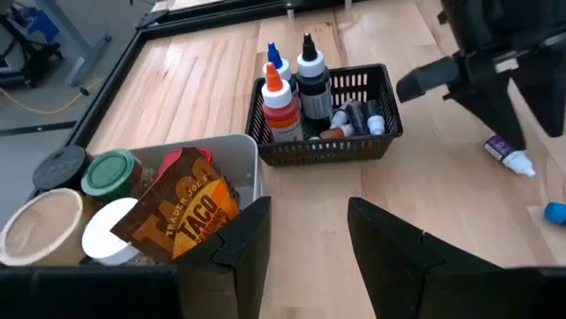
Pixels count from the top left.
Input: Using camera axes x forward, y right, z down, what displacement in mm would take the gripper's fingertips to the small dark bottle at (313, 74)?
Output: (172, 18, -105)
